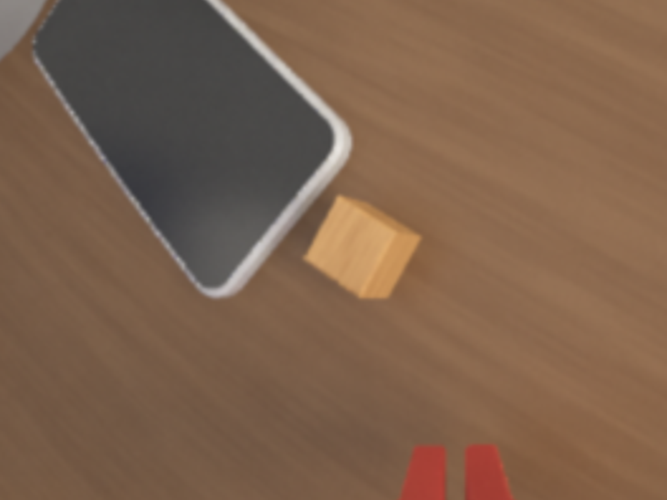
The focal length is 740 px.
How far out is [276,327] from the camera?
230 mm

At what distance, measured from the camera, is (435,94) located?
21.0 centimetres

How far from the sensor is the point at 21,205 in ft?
0.946

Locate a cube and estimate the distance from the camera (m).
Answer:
[362,248], 0.196 m

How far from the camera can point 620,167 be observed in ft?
0.607

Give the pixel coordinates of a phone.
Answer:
(188, 107)

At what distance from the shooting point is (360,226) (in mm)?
196

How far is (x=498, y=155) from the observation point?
20.0 centimetres

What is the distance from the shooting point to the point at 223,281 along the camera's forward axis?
0.230 meters

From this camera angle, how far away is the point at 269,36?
23.7 cm
